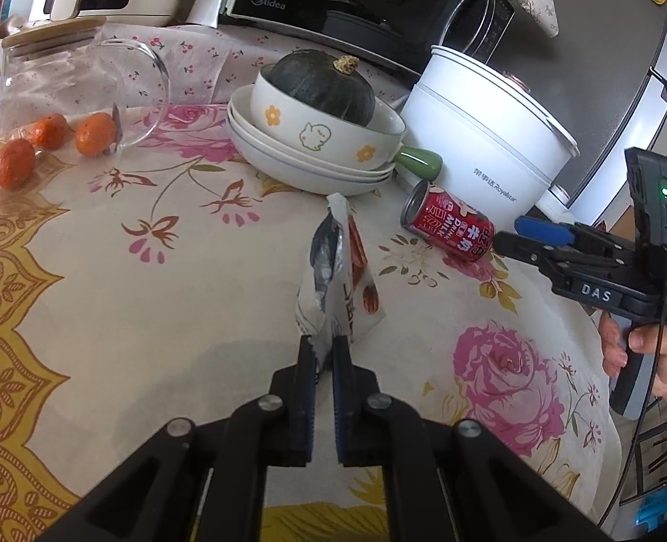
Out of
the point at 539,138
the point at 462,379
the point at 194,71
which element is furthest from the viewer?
the point at 194,71

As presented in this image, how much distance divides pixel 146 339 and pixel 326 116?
7.25 inches

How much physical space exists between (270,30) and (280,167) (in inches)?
8.95

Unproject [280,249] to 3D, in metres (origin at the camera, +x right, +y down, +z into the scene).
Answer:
(-0.035, -0.014, 0.194)

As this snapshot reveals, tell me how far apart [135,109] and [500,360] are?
1.403ft

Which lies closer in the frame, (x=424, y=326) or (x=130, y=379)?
(x=130, y=379)

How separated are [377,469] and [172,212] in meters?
0.199

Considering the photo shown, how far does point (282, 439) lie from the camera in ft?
0.219

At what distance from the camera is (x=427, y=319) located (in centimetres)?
20.6

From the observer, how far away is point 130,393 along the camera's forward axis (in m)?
0.098

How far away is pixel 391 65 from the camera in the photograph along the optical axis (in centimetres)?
36.3

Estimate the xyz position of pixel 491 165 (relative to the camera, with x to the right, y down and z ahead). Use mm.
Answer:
(164, -108, 260)

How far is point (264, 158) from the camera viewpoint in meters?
0.210

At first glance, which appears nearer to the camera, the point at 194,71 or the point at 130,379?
the point at 130,379

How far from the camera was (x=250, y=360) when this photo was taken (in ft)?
0.446

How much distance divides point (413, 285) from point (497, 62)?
67.4cm

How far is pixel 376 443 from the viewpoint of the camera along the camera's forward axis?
6.6 centimetres

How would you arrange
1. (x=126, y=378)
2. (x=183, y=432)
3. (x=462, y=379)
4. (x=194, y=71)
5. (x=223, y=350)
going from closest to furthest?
(x=183, y=432), (x=126, y=378), (x=223, y=350), (x=462, y=379), (x=194, y=71)

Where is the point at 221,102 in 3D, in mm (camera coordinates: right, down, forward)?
(-139, -213, 308)

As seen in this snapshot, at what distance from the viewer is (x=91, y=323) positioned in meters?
0.107

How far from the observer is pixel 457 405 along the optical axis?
16.5cm

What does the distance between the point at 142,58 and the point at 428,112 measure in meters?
0.329

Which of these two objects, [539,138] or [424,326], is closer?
[424,326]
